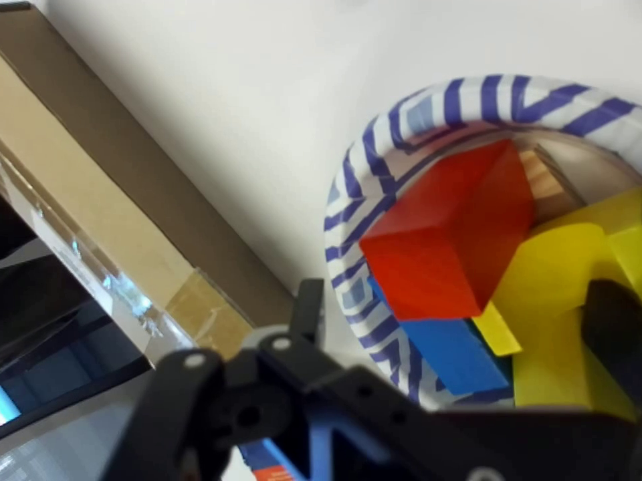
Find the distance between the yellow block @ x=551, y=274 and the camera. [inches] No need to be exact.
Approx. 6in.

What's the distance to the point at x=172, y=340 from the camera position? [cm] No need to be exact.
Approx. 28cm.

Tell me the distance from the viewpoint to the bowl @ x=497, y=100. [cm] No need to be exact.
Approx. 12cm.

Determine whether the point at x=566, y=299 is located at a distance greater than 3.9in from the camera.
Yes.

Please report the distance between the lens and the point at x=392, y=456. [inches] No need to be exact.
Approx. 3in.

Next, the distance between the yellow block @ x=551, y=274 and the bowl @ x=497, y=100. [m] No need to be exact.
Approx. 0.06m.

